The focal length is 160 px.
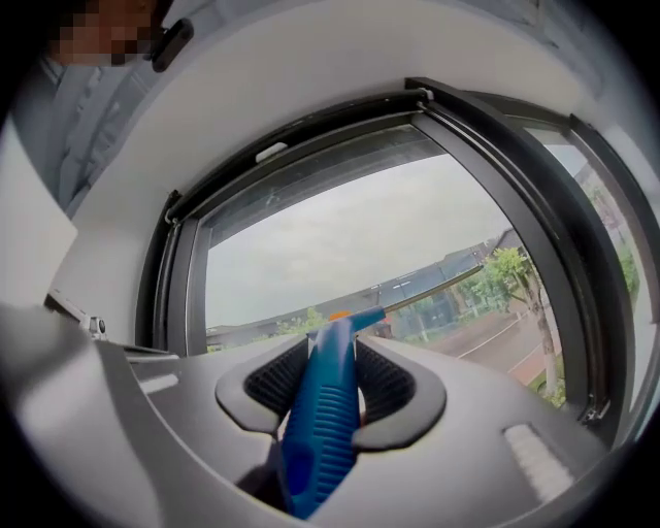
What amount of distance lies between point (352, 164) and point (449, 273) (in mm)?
321

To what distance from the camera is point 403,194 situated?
286mm

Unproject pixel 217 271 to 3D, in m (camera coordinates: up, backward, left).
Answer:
(-0.030, -0.365, 0.316)

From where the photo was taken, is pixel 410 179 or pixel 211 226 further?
pixel 211 226

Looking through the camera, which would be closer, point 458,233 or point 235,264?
point 458,233

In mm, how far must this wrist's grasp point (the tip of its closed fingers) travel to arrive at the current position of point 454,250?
257

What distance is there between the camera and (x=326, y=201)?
332mm

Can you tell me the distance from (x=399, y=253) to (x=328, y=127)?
313 millimetres

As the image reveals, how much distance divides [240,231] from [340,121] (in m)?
0.37

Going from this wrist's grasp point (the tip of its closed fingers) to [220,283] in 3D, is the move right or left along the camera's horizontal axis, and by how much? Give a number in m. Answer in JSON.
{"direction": "left", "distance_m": 0.288}

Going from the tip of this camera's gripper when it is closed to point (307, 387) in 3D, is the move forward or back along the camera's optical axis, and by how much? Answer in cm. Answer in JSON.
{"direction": "back", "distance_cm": 3.6}

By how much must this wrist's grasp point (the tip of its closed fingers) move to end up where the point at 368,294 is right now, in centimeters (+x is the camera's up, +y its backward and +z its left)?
(-0.2, -14.2, -6.5)

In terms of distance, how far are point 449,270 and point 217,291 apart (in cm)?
51.4

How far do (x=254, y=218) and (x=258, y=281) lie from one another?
176 mm

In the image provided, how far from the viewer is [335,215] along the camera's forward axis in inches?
12.40

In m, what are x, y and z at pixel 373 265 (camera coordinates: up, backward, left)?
(-0.008, -0.261, -0.070)

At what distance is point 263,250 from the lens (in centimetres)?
34.2

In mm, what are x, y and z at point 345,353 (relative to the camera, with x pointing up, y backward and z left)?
(-59, -91, -8)

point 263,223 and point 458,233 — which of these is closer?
point 458,233

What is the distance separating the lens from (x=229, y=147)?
0.36m

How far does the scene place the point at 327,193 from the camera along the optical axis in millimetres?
338

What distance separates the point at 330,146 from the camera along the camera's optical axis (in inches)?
14.96

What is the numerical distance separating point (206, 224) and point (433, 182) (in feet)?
2.15

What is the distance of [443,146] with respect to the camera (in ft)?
0.90

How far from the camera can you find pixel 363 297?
0.25 metres
